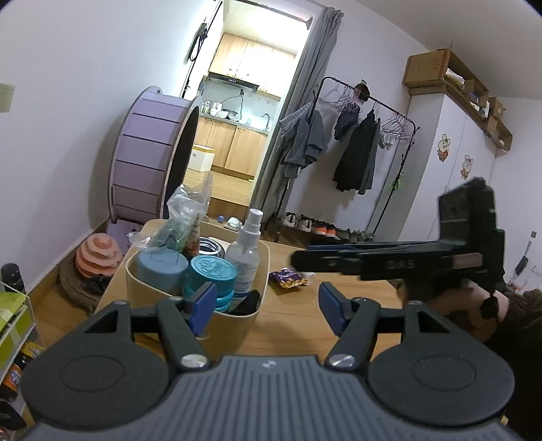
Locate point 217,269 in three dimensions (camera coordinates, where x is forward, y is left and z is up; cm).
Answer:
(21.8, 4.4, -3.7)

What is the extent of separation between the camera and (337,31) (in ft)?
5.837

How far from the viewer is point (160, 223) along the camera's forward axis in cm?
50.0

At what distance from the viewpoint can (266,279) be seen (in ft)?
0.904

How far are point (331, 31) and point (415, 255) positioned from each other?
2.439 meters

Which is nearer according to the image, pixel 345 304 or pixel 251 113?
pixel 345 304

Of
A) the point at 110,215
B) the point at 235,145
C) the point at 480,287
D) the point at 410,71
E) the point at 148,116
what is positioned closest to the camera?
the point at 480,287

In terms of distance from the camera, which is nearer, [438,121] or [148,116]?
[148,116]

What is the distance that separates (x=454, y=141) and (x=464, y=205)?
2.421 metres

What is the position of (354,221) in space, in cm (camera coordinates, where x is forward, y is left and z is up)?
(240.4, -86.0, 6.0)

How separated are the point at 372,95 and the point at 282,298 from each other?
7.790 feet

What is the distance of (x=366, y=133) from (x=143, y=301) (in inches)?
75.78

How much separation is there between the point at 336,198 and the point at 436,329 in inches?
91.51

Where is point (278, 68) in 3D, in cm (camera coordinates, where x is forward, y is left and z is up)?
(333.5, -16.4, 245.6)

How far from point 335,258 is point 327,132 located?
2.118m

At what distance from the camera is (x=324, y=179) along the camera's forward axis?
222.7 centimetres

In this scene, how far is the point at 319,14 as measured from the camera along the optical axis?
170.5 cm

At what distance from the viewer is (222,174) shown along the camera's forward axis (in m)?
3.472

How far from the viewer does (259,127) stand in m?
3.690

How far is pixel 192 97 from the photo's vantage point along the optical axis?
2.832 m

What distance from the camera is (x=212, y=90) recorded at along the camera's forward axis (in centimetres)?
346.1

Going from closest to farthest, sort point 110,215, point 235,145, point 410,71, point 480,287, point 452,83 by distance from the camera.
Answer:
point 480,287 < point 110,215 < point 452,83 < point 410,71 < point 235,145

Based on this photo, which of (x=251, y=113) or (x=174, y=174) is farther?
(x=251, y=113)
